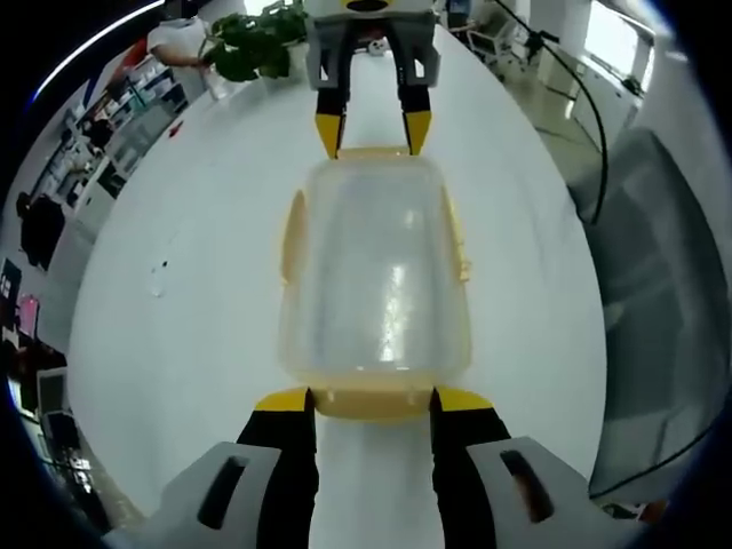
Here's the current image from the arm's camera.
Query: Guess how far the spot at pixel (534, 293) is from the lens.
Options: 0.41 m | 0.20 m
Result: 0.20 m
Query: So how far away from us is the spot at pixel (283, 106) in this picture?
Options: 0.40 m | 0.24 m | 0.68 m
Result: 0.40 m
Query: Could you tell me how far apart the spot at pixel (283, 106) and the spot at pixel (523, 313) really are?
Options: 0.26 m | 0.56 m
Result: 0.56 m
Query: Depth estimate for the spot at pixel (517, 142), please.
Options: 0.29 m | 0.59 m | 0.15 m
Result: 0.29 m
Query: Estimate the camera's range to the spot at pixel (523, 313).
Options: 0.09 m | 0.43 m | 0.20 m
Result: 0.20 m
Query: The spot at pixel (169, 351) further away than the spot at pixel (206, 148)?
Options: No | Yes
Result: No
